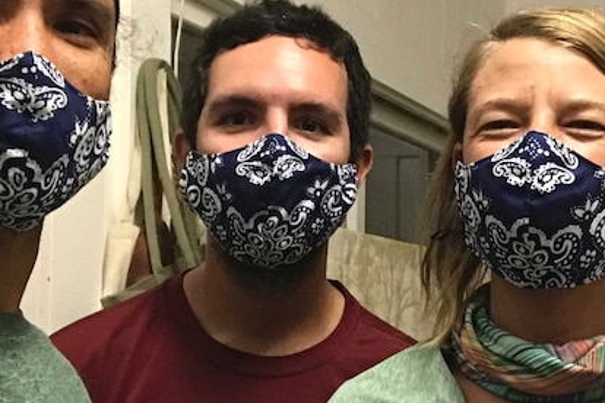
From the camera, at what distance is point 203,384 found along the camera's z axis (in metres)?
1.28

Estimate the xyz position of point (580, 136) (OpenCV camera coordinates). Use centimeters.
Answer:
(30, -7, 103)

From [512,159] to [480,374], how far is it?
0.77ft

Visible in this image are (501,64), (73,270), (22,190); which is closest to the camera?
(22,190)

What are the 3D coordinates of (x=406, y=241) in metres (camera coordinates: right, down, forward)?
(0.29, 0.11, 2.75)

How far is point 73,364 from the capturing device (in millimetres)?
1313

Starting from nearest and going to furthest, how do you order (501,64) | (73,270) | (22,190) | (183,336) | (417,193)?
(22,190)
(501,64)
(183,336)
(73,270)
(417,193)

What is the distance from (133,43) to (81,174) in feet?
2.80

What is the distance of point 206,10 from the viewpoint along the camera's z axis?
2.00 meters

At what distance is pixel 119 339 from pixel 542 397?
593mm

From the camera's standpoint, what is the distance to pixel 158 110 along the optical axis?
1672 mm

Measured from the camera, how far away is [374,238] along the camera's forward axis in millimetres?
2449

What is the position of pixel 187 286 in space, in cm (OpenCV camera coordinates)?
(-16, 12, 142)

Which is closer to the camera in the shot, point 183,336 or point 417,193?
point 183,336

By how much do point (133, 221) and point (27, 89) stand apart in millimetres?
795

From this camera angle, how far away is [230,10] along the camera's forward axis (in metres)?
2.03

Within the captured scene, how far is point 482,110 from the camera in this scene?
108 cm

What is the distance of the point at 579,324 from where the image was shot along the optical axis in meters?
1.05

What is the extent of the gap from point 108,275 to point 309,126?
0.50 meters

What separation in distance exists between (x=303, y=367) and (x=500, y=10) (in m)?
2.38

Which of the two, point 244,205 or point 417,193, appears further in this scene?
point 417,193

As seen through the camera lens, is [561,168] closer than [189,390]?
Yes

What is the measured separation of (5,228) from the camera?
3.06 feet
